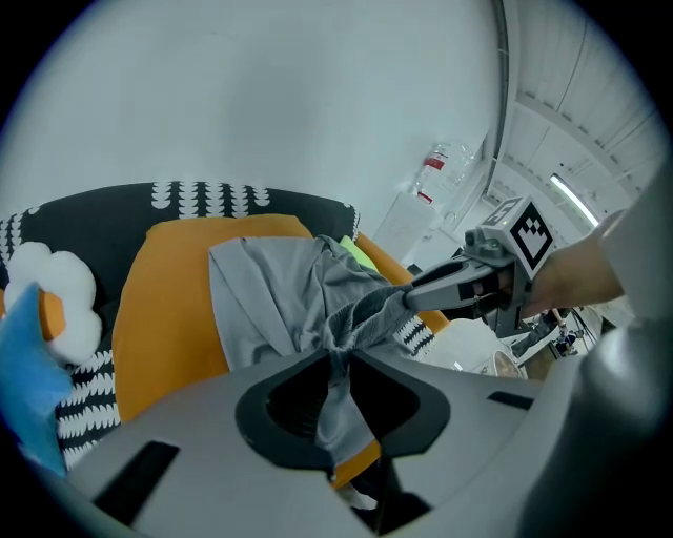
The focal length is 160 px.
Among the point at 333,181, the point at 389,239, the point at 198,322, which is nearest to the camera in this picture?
the point at 198,322

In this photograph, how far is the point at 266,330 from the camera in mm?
136

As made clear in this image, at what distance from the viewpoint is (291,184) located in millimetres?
499

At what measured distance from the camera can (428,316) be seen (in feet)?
1.970

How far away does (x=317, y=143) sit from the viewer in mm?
442

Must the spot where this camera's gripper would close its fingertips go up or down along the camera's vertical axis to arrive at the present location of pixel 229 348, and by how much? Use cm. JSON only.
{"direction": "down", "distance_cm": 2.0}

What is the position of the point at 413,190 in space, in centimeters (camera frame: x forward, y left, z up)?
(93.4, -51.8, 52.7)

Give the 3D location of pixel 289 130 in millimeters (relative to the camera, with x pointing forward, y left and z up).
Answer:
(365, 134, 404)

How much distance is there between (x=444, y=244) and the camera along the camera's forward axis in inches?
67.76

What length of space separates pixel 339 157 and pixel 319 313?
1.967 ft

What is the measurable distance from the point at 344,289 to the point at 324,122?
53.4cm

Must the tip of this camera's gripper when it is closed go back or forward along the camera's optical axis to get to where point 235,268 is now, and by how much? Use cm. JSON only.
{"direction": "forward", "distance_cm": 4.8}

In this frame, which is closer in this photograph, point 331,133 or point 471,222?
point 331,133

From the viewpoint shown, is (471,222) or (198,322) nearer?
(198,322)

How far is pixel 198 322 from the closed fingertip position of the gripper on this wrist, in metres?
0.147

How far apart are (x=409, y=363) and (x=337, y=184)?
677 mm

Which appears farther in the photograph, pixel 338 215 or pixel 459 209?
pixel 459 209

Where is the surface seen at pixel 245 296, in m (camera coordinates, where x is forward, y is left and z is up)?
(0.147, 0.091, -0.028)

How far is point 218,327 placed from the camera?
12.9 cm

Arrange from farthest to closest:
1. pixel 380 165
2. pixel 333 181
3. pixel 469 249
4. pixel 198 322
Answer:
pixel 380 165 → pixel 333 181 → pixel 469 249 → pixel 198 322

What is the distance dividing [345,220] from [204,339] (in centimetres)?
66.4

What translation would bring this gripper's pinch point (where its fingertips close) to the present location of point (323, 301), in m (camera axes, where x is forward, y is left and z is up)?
(0.067, 0.022, 0.018)

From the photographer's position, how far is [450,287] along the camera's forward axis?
0.452 ft

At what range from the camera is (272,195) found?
440mm

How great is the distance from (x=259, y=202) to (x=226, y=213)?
98 mm

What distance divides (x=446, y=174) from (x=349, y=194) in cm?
66.5

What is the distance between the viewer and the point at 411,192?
94.6 cm
